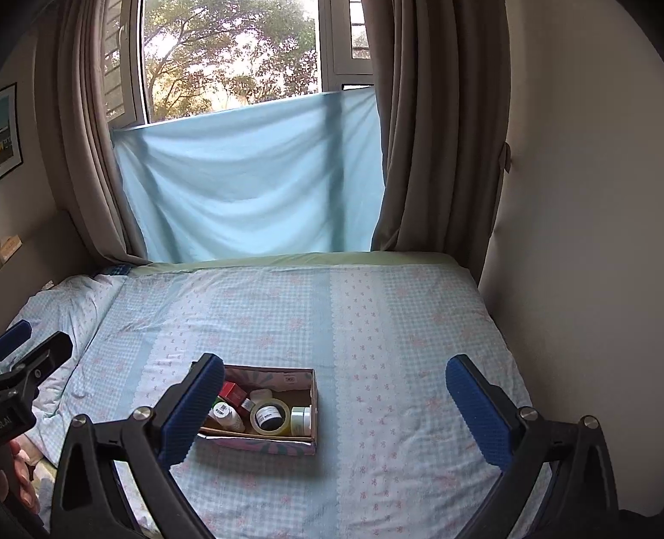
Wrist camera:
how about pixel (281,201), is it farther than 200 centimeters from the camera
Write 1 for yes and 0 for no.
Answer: 0
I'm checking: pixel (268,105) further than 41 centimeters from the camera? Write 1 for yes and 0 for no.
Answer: 1
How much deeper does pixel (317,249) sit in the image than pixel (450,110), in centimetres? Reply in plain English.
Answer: Around 59.8 centimeters, I think.
